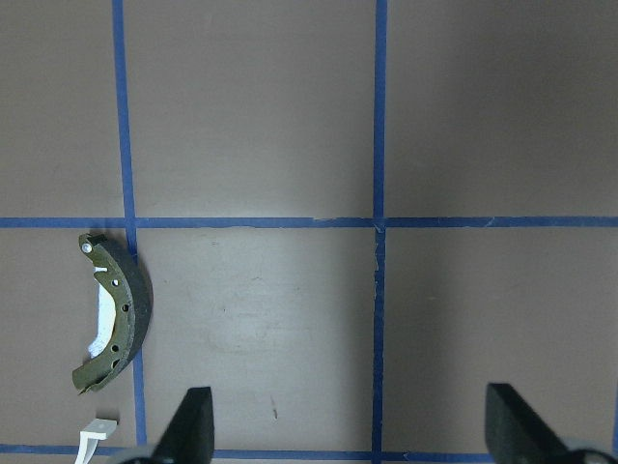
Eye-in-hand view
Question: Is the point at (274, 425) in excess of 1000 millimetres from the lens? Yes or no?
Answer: no

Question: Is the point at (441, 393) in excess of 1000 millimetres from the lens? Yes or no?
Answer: no

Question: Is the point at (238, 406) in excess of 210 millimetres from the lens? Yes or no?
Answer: yes

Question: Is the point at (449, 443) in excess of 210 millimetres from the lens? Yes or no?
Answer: yes

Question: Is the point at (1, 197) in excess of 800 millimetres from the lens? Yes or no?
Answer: no

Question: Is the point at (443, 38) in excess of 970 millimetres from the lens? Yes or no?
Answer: no

